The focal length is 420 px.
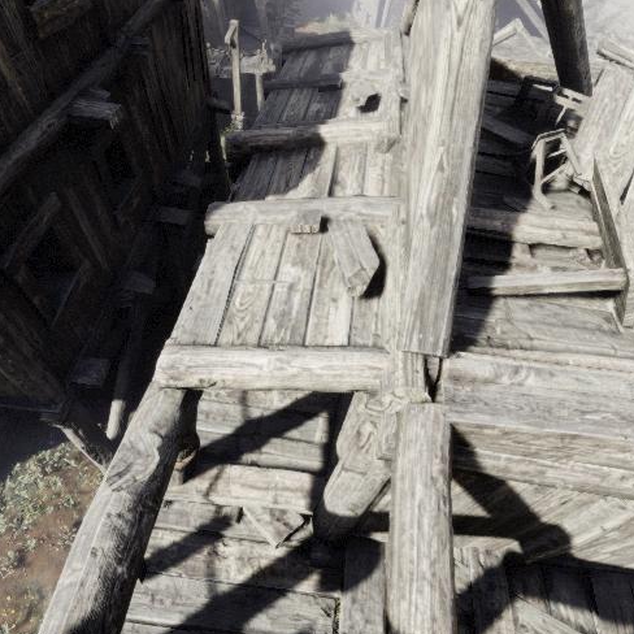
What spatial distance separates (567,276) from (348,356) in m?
2.27

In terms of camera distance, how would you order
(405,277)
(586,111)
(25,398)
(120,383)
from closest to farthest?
(405,277), (586,111), (25,398), (120,383)

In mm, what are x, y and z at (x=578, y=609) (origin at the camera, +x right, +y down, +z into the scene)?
(3284, 3673, 4827)

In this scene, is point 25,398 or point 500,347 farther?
point 25,398

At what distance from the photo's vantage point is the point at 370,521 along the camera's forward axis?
192 inches

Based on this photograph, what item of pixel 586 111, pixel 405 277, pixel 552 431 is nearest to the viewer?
pixel 552 431

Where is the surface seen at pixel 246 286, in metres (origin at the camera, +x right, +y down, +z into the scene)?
(-0.75, -0.31, 4.50)

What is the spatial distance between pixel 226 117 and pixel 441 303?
22.6m

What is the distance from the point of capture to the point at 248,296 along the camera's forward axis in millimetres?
4393

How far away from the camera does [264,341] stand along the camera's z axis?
13.0 feet

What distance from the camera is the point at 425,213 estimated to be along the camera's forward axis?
3538 millimetres

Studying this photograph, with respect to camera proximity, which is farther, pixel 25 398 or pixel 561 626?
pixel 25 398

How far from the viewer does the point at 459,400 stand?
3.23 m

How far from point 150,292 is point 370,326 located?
4890 mm

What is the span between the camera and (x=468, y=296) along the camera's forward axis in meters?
4.30

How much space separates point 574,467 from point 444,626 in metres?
1.84

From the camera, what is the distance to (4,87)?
477cm

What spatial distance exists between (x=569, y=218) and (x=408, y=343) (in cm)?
294

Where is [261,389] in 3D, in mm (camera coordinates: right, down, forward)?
(-494, 668, 3752)

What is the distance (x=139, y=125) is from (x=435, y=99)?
5958 millimetres

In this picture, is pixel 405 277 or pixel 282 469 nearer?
pixel 405 277

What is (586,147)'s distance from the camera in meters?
5.22

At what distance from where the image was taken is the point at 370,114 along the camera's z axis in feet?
22.3
